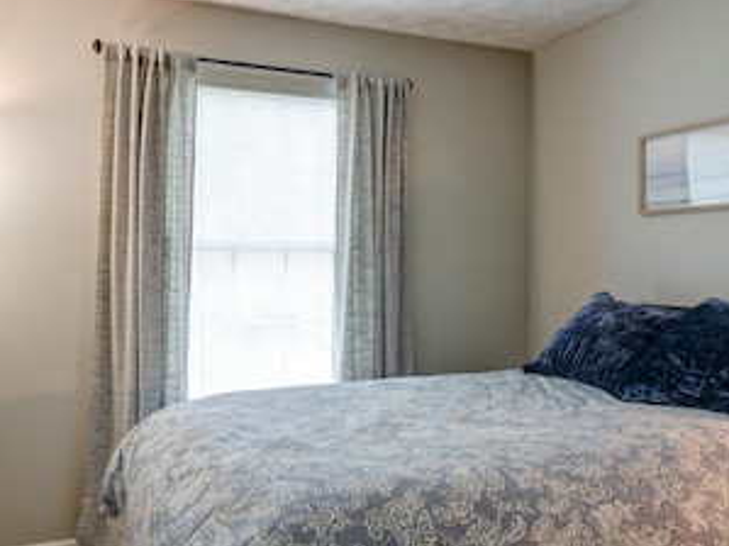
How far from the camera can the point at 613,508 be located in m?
1.59

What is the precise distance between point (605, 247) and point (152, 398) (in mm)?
2348

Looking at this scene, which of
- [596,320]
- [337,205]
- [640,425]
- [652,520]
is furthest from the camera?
[337,205]

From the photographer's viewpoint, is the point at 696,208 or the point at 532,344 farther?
the point at 532,344

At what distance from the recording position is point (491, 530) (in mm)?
1476

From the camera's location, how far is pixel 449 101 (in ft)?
13.0

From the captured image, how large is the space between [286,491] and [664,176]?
249 cm

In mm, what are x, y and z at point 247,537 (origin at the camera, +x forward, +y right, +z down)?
(1373, -227, 519)

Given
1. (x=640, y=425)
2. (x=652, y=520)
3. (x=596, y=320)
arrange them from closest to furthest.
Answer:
(x=652, y=520) < (x=640, y=425) < (x=596, y=320)

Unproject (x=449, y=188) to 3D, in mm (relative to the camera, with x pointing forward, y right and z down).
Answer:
(3967, 490, -472)

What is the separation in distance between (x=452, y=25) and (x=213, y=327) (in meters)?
1.98

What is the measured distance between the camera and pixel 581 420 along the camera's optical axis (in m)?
2.07

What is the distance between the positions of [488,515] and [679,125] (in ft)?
7.71

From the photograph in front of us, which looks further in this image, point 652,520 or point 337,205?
point 337,205

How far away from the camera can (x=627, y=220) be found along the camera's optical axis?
344 cm

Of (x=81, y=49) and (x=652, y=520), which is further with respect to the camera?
(x=81, y=49)

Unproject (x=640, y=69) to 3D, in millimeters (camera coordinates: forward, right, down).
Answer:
(3390, 1344, -986)

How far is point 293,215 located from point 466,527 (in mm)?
2388

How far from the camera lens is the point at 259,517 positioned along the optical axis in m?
1.42

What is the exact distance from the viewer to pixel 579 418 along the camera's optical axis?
2.11m

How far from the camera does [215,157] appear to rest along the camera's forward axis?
347 cm

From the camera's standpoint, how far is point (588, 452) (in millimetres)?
1733

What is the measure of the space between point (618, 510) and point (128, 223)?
96.1 inches
